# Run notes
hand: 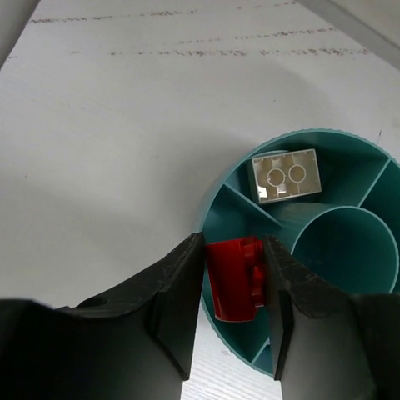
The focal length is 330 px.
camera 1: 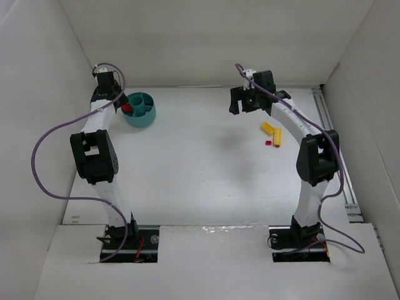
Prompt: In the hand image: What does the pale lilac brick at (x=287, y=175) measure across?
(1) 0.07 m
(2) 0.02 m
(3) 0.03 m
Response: 3

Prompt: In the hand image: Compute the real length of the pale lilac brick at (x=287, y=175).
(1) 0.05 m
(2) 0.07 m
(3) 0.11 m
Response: 1

